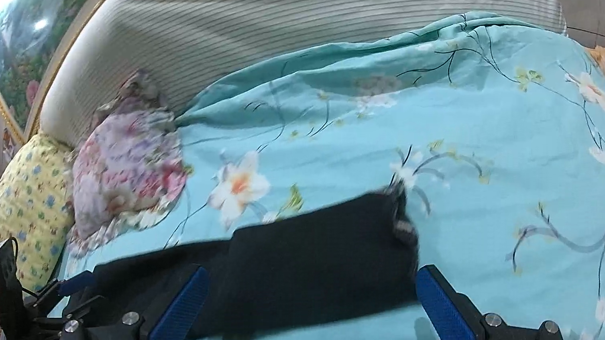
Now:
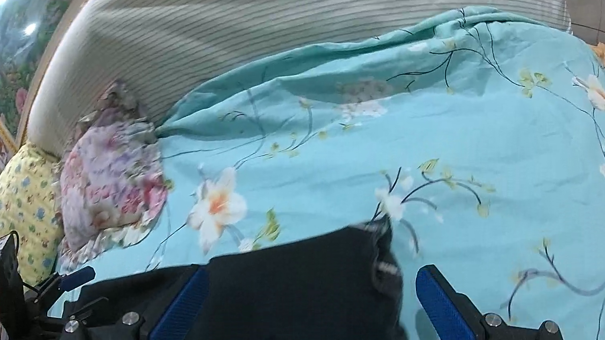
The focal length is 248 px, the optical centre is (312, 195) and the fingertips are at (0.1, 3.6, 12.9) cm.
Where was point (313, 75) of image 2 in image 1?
[330, 70]
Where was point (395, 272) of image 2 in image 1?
[410, 231]
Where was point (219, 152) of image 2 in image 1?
[241, 139]
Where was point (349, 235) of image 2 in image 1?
[368, 199]
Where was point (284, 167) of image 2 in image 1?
[304, 150]
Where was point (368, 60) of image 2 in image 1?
[380, 57]
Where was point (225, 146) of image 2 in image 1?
[246, 134]
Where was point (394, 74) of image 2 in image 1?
[403, 71]
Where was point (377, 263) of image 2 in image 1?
[395, 220]
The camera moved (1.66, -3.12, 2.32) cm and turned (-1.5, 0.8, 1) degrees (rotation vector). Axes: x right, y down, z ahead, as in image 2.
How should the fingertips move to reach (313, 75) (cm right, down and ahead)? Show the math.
In image 1: (330, 70)
Lens distortion: too large to triangulate
Depth: about 28.2 cm
Right of the camera: about 0.1 cm
Down from the camera: about -14.8 cm
Offset = (right, down, depth) - fingertips = (0.1, -14.8, 28.2) - (0.1, 3.6, 12.9) = (0.0, -18.4, 15.3) cm
Is that point where the fingertips would close? no
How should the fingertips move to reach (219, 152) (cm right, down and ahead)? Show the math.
In image 1: (241, 139)
Lens distortion: small
With the camera's turn undone = (241, 139) rotated by (1.5, -0.8, -1) degrees = (236, 133)
Parallax in y = 133 - 152 = -19 px
Pixels from centre = 133 - 195 = -62 px
Depth = (focal length * move down - pixels from centre * move ahead) / parallax = (248 * (-3.12) - (-62) * 2.32) / (-19) = (-773.76 - (-143.84)) / (-19) = -629.92 / (-19) = 33.2 cm
Right of the camera: about -13.2 cm
Down from the camera: about -6.1 cm
Offset = (right, down, depth) - fingertips = (-13.2, -6.1, 33.2) - (0.1, 3.6, 12.9) = (-13.3, -9.7, 20.3) cm
Is that point where the fingertips would close? no
